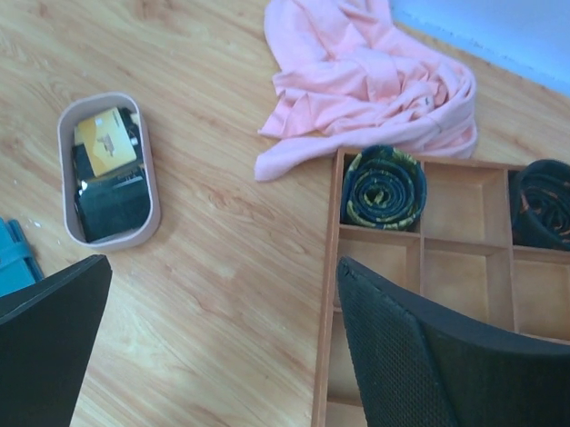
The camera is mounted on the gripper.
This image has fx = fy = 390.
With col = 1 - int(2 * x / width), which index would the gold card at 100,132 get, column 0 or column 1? column 1
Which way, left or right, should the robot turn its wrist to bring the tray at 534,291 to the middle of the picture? right
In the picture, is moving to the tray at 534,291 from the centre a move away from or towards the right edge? towards
